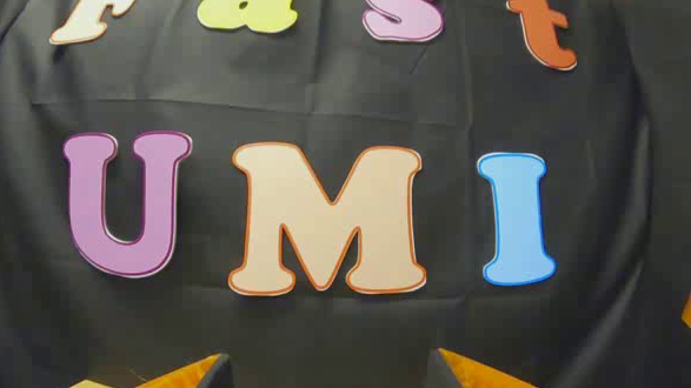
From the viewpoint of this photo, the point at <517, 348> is 25 inches away.
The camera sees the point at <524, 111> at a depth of 28 inches.
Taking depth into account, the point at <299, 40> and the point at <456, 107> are 13 inches apart.
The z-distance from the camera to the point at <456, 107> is 27 inches.
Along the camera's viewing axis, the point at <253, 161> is 25 inches out.
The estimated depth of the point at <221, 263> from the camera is 24 inches.
